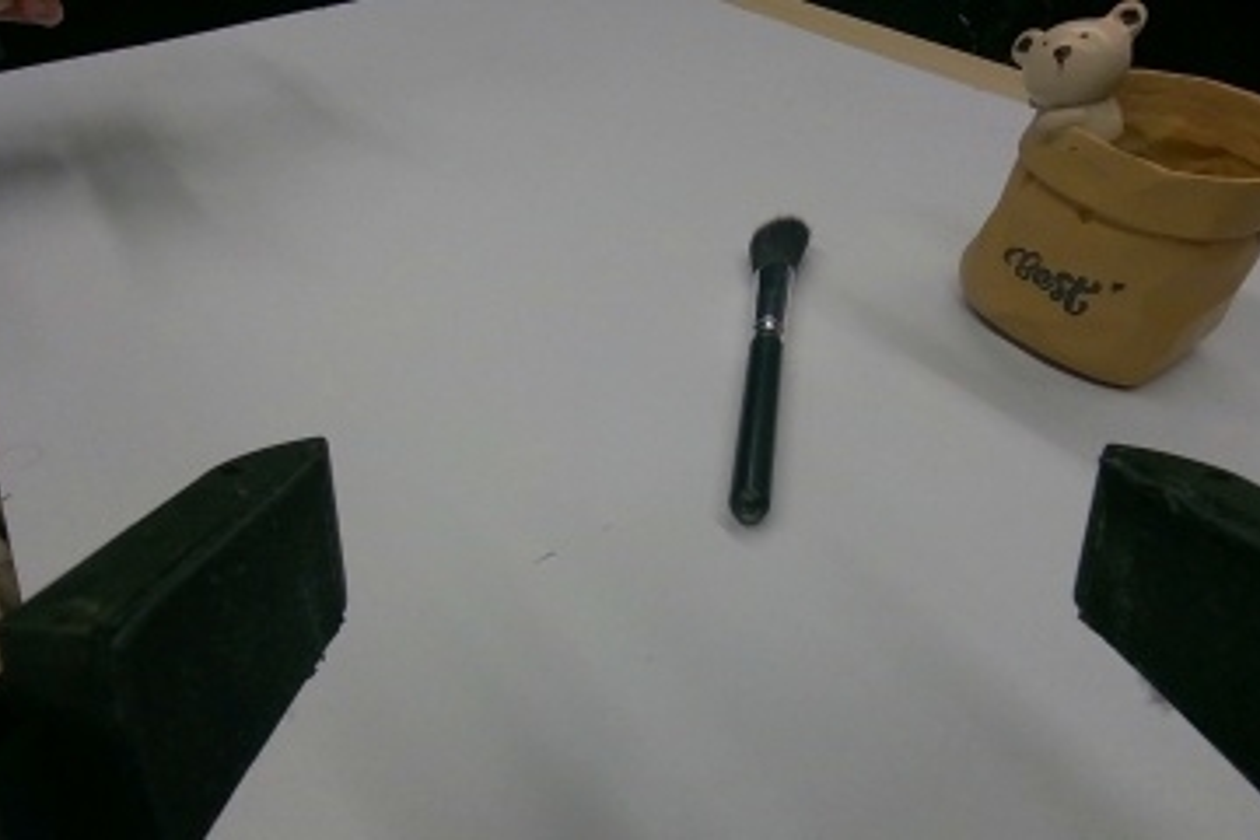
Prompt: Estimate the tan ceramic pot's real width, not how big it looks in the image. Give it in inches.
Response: 2.9 in.

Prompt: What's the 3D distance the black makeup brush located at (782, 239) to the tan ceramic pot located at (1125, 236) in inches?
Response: 4.7 in.

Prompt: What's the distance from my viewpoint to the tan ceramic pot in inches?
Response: 8.8 in.

